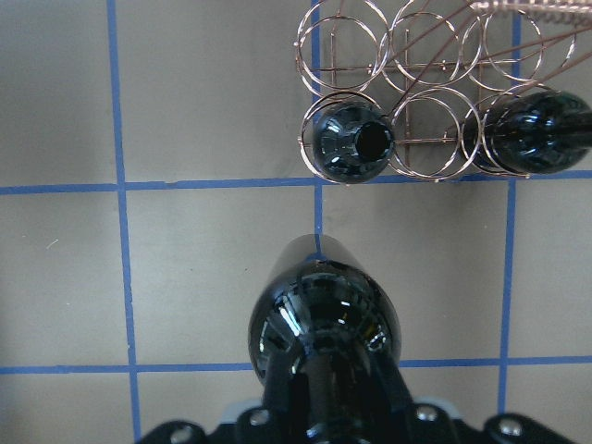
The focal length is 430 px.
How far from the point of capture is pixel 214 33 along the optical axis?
50.6 centimetres

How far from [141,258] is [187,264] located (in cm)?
5.8

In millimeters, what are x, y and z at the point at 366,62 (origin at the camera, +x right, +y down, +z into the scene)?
(77, -186, 508)

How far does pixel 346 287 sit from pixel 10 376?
58.1 cm

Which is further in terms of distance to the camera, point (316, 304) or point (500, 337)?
point (500, 337)

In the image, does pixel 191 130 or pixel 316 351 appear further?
pixel 191 130

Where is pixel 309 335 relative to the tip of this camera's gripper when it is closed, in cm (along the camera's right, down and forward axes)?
(-0.8, -1.4, 1.0)

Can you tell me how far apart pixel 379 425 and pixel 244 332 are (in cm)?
45.4

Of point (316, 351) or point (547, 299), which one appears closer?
point (316, 351)

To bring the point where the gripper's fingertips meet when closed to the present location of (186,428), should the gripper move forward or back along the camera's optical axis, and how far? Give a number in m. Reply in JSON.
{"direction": "back", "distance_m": 0.054}

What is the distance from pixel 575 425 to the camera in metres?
0.562

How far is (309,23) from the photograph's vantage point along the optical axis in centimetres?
50.5

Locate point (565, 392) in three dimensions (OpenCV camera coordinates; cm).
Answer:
(34.6, 22.8, 55.7)

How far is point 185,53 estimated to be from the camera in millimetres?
510

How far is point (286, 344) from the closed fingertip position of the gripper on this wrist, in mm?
25

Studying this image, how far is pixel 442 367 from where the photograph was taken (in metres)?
0.554

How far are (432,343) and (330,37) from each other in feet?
1.316

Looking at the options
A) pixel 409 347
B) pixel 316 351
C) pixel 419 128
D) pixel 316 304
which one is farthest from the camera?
pixel 409 347

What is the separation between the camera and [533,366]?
0.553 m

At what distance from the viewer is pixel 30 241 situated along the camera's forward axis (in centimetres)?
54.1

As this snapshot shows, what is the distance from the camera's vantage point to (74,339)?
556 millimetres

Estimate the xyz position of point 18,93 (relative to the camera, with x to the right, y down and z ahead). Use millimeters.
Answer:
(-344, -153, 518)

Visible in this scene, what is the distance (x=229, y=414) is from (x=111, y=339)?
501 mm

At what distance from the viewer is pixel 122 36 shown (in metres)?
0.508

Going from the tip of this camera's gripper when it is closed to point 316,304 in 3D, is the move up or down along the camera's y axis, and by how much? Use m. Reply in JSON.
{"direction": "up", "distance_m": 0.024}

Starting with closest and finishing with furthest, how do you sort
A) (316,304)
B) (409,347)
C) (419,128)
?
(316,304), (419,128), (409,347)

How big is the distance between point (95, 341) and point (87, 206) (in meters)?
0.177
